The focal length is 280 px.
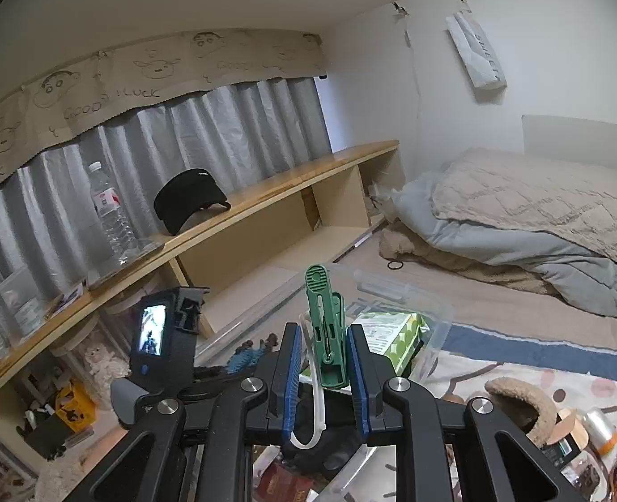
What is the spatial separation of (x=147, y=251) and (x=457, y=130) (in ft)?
3.660

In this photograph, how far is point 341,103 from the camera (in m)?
1.218

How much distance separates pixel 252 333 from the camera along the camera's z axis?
40.8 centimetres

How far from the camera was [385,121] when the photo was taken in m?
1.120

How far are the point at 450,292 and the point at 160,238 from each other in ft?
2.418

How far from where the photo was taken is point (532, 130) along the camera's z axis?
690 millimetres

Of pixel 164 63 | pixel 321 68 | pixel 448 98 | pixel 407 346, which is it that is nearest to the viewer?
pixel 407 346

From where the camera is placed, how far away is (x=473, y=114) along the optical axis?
83.7 centimetres

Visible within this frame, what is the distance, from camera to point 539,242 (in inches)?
19.36

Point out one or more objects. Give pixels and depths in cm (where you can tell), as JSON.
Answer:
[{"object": "green clip", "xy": [322, 298], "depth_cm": 11.8}, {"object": "fuzzy slipper", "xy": [523, 406], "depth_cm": 23.6}, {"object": "black visor", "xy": [190, 204], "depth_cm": 55.9}, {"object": "long wooden shelf", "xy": [277, 204]}, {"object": "water bottle", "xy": [112, 218]}]

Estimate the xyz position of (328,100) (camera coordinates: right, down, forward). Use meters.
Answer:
(0.089, -0.748, 1.233)

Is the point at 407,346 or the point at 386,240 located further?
the point at 386,240

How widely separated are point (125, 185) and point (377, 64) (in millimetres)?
1093

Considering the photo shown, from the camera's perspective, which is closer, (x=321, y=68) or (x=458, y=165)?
(x=458, y=165)

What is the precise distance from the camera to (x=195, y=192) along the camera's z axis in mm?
585

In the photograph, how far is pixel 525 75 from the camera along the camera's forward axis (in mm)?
602

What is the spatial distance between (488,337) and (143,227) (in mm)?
979

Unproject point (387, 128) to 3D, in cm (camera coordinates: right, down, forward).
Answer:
(34.8, -55.7, 113.1)
